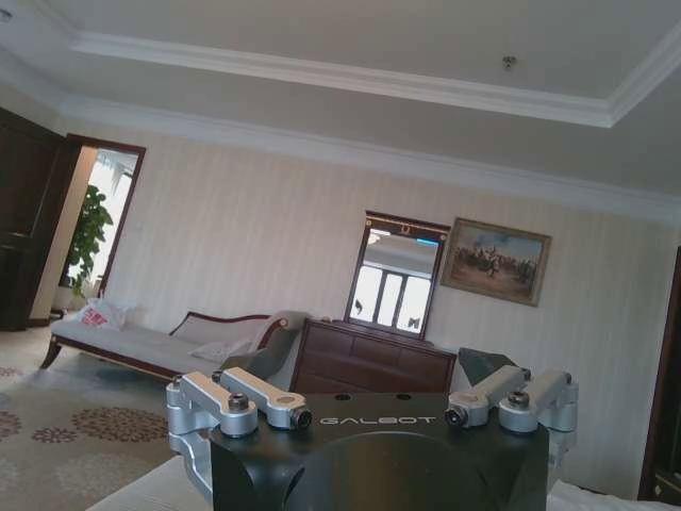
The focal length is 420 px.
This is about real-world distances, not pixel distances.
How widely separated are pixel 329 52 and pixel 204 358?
230.4 centimetres

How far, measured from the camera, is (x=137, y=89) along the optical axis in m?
3.613

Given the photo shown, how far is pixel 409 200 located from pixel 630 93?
5.738 ft

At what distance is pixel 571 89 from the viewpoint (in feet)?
8.372

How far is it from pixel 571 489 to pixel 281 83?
2.829 meters

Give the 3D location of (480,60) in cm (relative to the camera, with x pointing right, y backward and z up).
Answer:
(82.0, -245.0, 117.3)

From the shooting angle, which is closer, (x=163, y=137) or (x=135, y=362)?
(x=135, y=362)

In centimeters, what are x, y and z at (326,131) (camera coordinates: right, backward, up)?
(-12.7, -363.9, 111.4)

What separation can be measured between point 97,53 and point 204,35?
0.940 metres

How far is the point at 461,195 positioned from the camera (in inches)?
142.90

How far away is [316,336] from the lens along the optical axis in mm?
3230

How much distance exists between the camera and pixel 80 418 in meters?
2.507

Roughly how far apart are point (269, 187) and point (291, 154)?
0.363 m

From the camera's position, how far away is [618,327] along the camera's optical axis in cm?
331.4

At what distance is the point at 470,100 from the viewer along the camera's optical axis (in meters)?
2.729

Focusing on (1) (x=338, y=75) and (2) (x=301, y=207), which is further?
(2) (x=301, y=207)

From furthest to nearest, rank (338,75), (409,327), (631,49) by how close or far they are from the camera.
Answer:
(409,327)
(338,75)
(631,49)

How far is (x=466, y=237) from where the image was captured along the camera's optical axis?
11.735 feet

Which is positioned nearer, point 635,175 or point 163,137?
point 635,175

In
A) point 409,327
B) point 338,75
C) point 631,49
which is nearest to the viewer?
point 631,49

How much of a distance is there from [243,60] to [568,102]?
85.79 inches

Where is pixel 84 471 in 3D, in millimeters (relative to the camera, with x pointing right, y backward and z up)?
(-1218, -1982, -1005)

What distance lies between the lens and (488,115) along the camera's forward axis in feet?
9.144
